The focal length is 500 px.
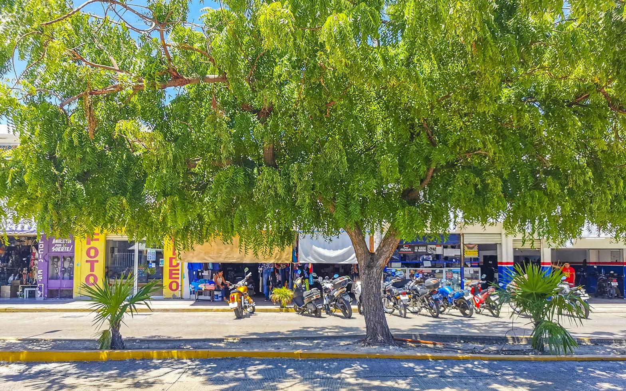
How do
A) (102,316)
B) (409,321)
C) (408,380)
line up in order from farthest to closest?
(409,321) > (102,316) > (408,380)

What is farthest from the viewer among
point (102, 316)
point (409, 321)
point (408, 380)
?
point (409, 321)

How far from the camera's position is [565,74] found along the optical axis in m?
8.21

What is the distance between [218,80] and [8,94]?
3883mm

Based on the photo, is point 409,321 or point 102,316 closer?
point 102,316

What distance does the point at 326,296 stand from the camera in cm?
1641

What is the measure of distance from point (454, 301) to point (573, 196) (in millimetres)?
7942

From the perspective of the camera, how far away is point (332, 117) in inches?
356

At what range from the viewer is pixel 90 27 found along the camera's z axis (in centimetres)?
974

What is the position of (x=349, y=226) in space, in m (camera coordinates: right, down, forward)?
(0.67, 0.57, 9.15)

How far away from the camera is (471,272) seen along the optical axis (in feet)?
68.6

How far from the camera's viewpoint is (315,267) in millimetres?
20953

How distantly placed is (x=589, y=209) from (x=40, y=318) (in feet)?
51.7

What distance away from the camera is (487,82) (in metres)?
7.64

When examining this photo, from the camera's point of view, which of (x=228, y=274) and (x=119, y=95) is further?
(x=228, y=274)

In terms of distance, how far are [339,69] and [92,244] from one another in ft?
53.9

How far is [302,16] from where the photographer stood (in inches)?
292

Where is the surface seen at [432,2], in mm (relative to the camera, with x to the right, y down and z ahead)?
(1580, -2560, 6629)

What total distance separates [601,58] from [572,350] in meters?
5.91

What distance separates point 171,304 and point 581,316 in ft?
46.2

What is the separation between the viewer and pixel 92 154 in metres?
8.88

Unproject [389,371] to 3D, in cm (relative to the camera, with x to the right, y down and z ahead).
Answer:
(135, 308, 875)

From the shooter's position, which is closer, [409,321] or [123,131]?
[123,131]
